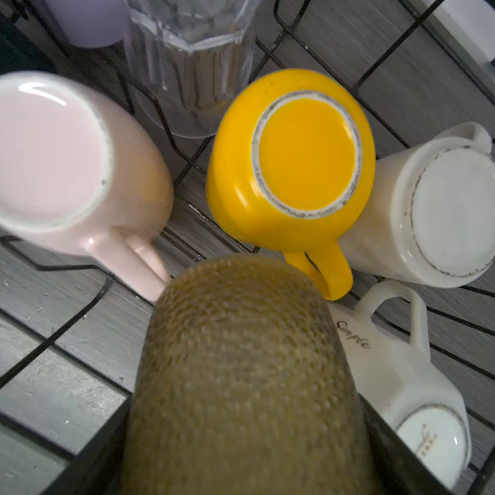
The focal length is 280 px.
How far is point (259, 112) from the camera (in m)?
0.117
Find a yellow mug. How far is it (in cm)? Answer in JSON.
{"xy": [290, 177], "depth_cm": 12.1}
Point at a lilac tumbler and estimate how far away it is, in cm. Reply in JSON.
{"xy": [86, 23], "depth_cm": 16.8}
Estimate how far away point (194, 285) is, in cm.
8.3
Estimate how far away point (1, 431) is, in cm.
21.9
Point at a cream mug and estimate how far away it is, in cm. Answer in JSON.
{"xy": [427, 232], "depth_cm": 15.3}
